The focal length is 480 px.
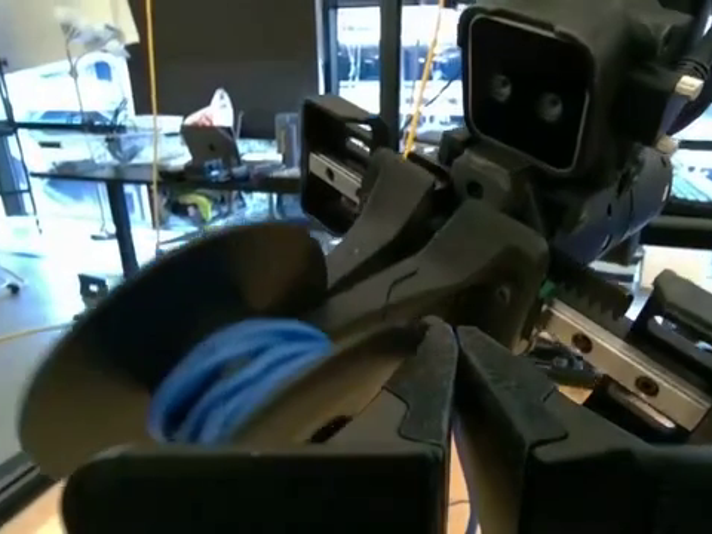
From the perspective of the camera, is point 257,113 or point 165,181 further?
point 257,113

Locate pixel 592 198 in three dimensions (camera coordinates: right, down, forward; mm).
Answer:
(79, -23, 154)

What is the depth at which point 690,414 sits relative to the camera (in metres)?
0.116

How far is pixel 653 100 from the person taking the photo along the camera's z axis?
12.9 centimetres

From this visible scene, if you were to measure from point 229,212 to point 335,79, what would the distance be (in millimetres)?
1189

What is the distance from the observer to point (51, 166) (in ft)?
7.985

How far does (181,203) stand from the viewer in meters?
3.377

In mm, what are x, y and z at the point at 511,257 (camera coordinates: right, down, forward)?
(43, -3, 131)

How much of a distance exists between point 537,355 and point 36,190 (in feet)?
14.859

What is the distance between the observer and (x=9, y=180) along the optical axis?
4.048 m

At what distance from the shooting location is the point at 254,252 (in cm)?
10.7

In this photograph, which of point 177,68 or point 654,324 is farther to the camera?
point 177,68

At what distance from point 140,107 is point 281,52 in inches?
45.64

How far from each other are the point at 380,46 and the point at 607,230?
0.919 m

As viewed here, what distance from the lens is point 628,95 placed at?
0.133 m

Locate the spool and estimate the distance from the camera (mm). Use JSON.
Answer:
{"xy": [202, 377], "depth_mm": 105}

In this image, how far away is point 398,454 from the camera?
3.6cm

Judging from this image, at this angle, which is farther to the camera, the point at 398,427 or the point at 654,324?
the point at 654,324
